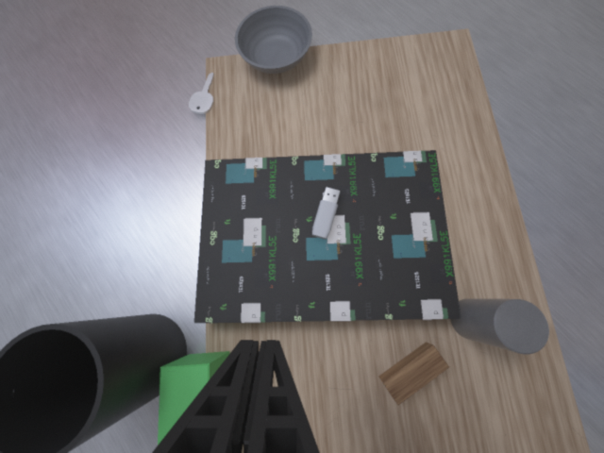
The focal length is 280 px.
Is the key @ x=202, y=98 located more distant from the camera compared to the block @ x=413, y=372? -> Yes
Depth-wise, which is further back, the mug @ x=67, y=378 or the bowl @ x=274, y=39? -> The bowl
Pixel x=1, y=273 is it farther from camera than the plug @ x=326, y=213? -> Yes
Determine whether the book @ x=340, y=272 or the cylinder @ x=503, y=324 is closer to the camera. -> The cylinder
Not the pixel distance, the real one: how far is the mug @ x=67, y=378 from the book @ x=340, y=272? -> 21.2 cm
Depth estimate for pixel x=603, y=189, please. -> 26.4 cm
